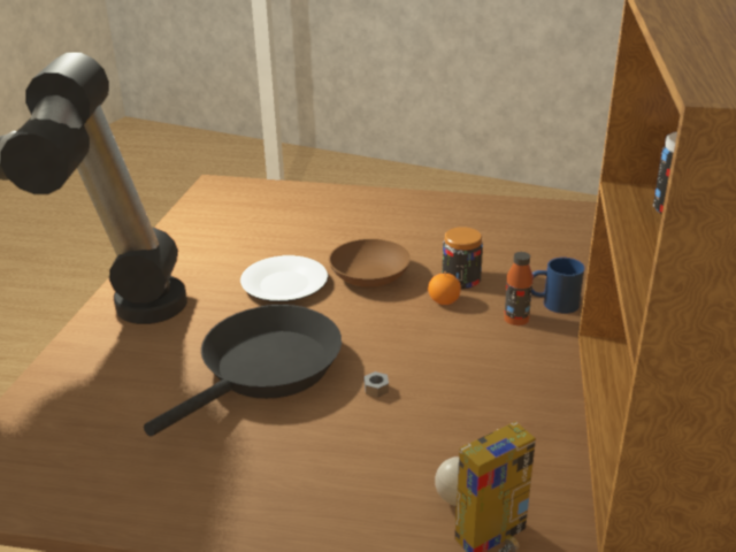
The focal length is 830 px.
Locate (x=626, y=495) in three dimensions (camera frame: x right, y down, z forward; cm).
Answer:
(31.0, 26.3, 98.1)

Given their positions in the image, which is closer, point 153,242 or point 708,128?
point 708,128

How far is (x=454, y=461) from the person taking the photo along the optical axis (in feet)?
3.729

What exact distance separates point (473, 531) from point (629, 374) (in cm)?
47.8

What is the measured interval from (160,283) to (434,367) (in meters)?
0.522

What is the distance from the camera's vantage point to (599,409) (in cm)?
130.3

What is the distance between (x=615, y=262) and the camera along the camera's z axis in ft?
3.611

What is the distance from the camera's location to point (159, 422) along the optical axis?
121.4cm

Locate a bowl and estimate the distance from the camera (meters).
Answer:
(369, 261), 1.736 meters

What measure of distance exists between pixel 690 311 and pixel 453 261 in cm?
79.6

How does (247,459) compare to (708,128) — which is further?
(247,459)

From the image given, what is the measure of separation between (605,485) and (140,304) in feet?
2.924

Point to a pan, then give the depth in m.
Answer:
(261,357), 1.460 m

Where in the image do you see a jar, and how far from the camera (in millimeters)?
(464,255), 1604 millimeters

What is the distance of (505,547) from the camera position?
3.517 ft

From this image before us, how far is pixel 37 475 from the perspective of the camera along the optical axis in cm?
122.7

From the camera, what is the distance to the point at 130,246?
4.943ft

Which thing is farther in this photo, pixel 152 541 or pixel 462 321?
pixel 462 321

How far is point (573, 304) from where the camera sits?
1557 millimetres

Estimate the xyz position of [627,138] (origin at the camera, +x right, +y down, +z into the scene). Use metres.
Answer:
(0.406, -0.215, 1.282)
